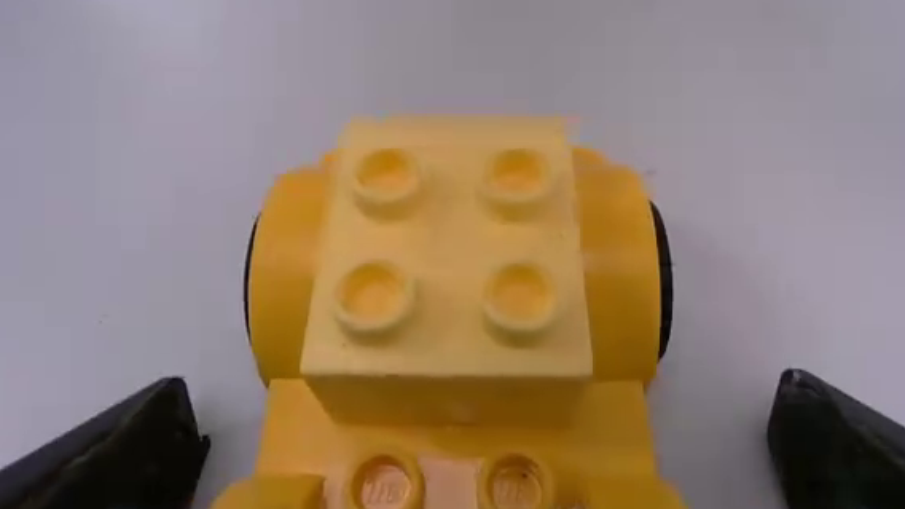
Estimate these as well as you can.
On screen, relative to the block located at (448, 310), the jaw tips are lower.
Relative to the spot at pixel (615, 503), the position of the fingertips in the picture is higher.
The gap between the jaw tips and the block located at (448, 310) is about 3.2 centimetres.
